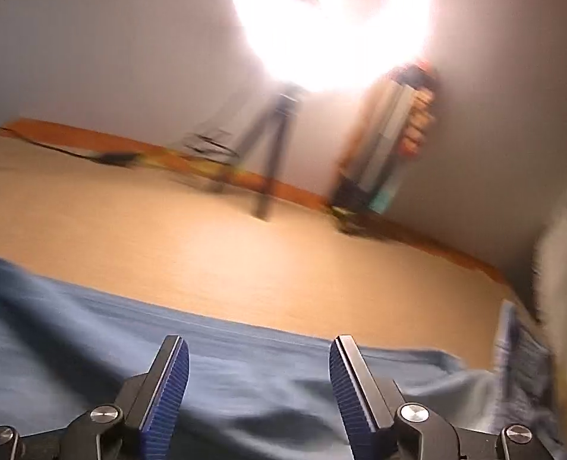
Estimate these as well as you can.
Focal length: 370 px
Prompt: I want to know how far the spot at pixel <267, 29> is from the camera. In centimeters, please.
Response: 42.0 centimeters.

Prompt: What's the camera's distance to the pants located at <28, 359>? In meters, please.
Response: 0.222 meters.

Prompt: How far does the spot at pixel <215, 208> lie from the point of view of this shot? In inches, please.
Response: 20.2 inches.

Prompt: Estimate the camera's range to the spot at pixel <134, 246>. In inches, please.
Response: 15.3 inches.

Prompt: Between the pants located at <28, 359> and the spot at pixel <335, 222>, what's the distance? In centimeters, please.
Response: 50.8 centimeters.

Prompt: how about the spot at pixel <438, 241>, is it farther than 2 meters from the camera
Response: No.

